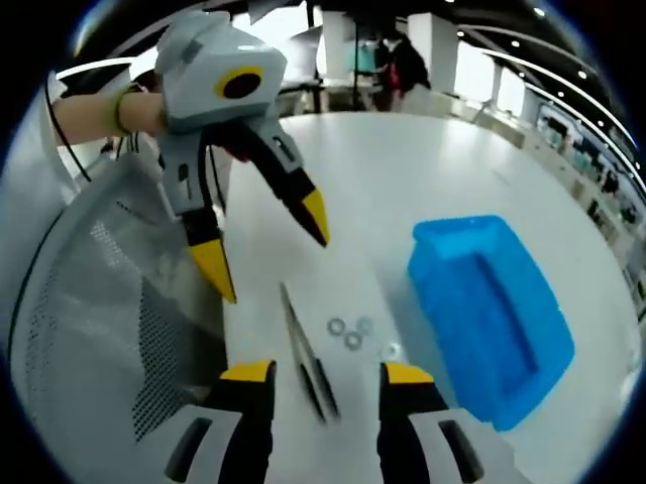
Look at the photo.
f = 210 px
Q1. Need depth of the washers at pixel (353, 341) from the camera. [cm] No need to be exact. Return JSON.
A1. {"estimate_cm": 16}

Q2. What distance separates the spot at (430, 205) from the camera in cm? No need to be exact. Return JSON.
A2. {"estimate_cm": 27}

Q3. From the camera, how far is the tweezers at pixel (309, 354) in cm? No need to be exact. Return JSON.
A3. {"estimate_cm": 15}

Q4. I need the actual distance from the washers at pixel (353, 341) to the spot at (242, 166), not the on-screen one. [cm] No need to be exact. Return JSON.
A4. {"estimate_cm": 35}

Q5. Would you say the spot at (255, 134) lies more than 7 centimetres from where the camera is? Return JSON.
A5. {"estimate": true}

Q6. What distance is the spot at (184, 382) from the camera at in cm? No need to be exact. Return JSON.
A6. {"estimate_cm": 13}

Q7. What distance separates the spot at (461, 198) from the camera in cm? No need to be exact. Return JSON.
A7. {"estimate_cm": 28}

